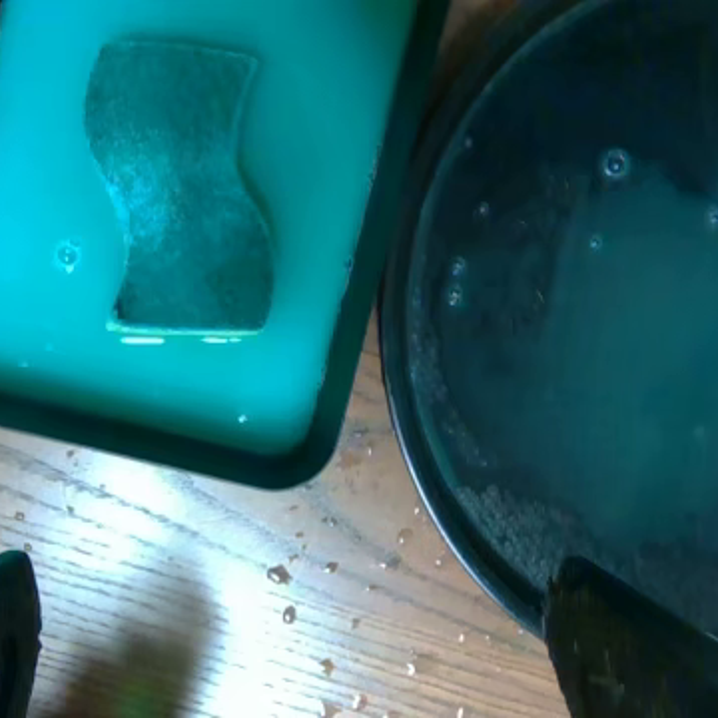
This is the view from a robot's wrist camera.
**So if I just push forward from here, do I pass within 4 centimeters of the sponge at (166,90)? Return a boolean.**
False

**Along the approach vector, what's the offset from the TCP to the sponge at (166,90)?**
0.207 meters

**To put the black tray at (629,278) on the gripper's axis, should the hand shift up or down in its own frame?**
Down

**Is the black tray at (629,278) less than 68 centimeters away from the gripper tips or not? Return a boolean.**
True

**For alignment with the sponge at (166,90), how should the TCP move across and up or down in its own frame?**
0.051 meters to the left; 0.056 meters up

